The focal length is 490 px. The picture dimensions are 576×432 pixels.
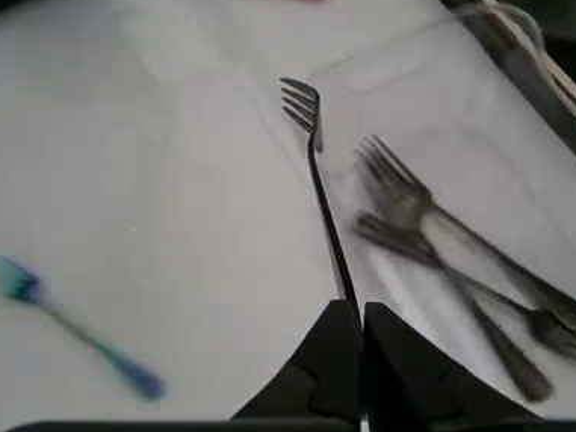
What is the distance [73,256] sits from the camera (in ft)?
1.33

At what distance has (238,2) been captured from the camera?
20.41 inches

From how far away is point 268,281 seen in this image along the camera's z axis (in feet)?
1.23

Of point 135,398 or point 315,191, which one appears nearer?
point 135,398

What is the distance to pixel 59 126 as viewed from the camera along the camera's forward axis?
0.47 metres

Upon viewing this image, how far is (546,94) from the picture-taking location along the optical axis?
1.380 feet

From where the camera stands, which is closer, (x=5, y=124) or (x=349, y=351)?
(x=349, y=351)

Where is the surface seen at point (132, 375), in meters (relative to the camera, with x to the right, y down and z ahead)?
(-0.112, 0.115, 0.354)

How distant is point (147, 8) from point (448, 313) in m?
0.43

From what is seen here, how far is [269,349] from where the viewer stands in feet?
1.15

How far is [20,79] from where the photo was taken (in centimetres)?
50.3

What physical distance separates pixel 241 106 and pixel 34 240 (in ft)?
0.69

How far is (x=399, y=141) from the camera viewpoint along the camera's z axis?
1.370ft

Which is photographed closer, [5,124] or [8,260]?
[8,260]

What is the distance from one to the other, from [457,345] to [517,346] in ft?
0.14

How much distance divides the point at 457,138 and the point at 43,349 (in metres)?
0.37

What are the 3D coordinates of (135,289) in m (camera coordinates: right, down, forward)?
(-0.118, 0.057, 0.386)

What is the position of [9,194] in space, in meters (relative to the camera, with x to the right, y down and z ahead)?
(-0.242, -0.019, 0.441)

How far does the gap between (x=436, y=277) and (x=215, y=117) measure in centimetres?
24.0

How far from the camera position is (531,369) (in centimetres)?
31.9

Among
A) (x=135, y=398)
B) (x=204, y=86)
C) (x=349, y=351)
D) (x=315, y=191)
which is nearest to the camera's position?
(x=349, y=351)

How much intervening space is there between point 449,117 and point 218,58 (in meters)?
0.23

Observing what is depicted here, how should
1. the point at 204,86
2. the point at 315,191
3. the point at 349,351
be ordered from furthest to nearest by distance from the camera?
the point at 204,86, the point at 315,191, the point at 349,351
